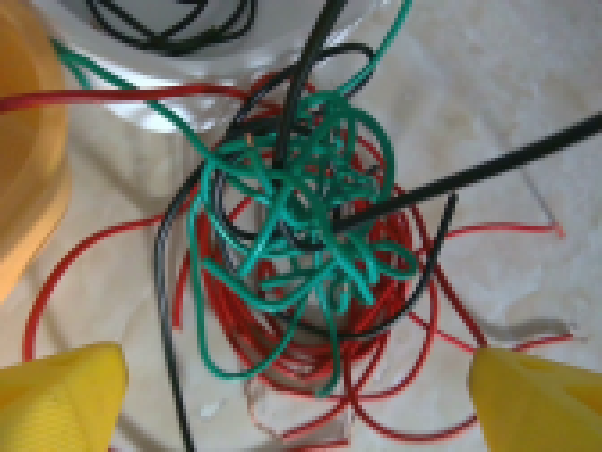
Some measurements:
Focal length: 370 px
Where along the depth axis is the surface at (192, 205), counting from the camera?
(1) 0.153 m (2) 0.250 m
1
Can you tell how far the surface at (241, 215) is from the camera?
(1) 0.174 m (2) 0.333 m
1
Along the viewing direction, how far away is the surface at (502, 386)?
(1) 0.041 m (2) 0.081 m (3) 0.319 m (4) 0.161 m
2
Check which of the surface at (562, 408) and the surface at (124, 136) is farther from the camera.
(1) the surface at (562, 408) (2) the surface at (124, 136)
2
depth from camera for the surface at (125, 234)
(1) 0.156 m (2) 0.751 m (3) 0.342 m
1
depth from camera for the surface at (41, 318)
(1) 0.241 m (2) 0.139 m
2
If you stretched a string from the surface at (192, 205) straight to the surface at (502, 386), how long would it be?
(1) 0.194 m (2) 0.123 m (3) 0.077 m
2
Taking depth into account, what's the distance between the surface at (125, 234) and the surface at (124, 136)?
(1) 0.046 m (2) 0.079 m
1
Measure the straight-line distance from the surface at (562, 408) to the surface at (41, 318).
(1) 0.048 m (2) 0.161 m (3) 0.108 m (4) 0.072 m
2
